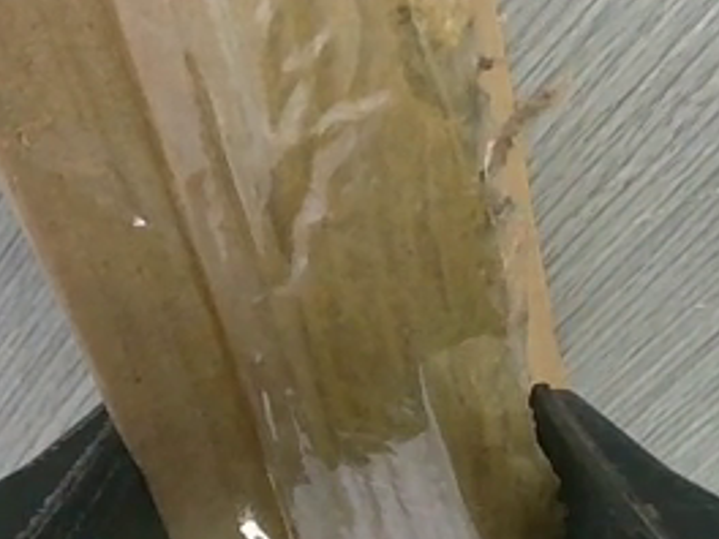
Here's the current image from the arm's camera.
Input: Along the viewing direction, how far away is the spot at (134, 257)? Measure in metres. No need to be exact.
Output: 0.11 metres.
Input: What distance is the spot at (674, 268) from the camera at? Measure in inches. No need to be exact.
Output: The camera is 8 inches from the spot at (674, 268).
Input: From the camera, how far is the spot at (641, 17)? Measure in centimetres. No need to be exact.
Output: About 18 centimetres.
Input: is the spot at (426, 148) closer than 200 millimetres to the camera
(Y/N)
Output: Y
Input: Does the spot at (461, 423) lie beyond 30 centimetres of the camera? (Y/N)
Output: N
